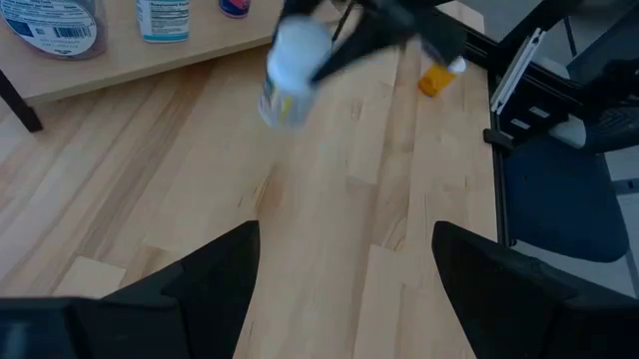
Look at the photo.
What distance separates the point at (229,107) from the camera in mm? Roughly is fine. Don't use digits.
three hundred ninety-six millimetres
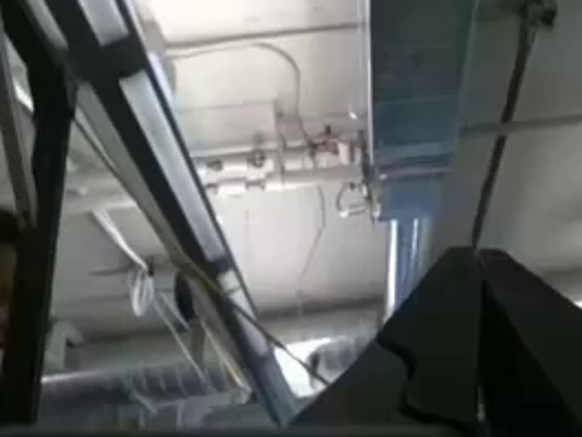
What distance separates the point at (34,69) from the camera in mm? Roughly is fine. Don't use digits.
one thousand ninety-seven millimetres
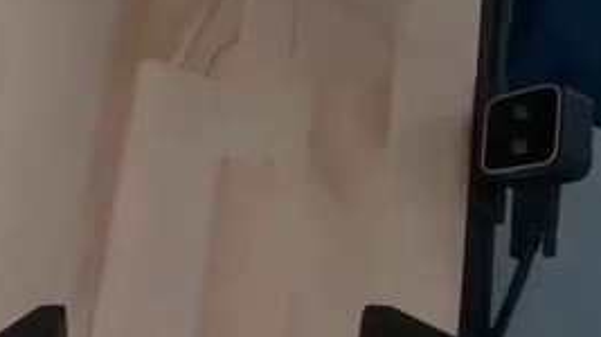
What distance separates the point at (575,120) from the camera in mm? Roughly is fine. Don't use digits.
three hundred ninety-one millimetres
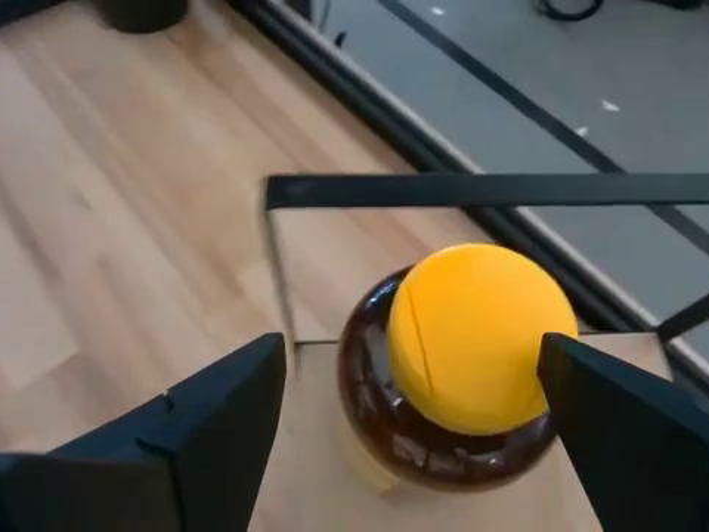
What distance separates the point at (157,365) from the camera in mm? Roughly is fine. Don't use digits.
two hundred eighty-nine millimetres
